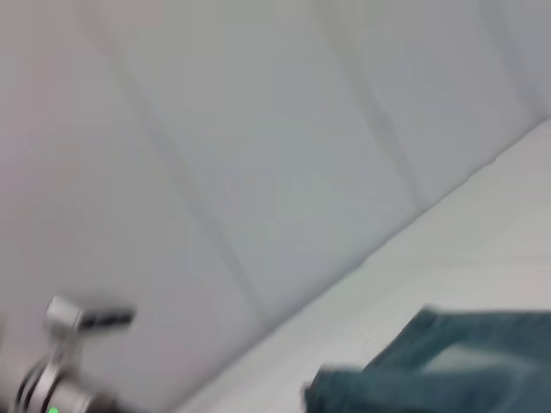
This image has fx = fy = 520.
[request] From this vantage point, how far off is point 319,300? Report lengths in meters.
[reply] 0.95 m or so.
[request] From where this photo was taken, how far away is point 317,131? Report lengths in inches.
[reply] Somewhere near 39 in.
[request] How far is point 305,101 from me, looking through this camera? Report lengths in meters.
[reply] I'd say 0.99 m.
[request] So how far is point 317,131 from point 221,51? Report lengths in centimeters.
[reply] Somewhere around 23 cm.
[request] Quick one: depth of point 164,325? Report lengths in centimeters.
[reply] Depth: 87 cm.
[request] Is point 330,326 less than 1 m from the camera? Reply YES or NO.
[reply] YES
